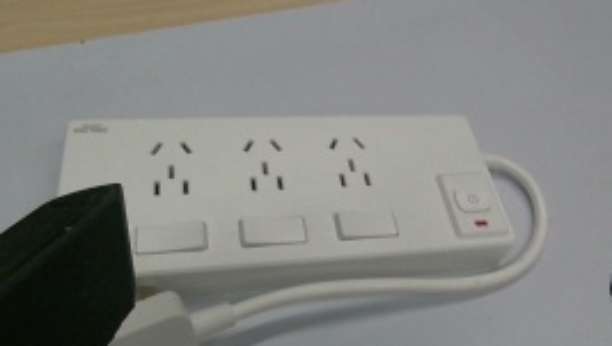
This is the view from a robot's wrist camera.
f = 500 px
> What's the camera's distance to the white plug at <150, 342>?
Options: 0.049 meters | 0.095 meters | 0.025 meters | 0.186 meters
0.186 meters
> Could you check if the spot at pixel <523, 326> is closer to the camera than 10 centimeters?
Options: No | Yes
No
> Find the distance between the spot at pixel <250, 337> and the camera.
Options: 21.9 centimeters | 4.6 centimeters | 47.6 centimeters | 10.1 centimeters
21.9 centimeters
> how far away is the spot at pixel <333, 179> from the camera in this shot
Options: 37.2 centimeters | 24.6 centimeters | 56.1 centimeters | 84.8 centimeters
24.6 centimeters
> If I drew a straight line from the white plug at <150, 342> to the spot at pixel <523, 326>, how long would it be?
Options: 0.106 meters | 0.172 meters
0.172 meters
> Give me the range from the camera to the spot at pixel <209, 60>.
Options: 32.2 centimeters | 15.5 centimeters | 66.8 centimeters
32.2 centimeters
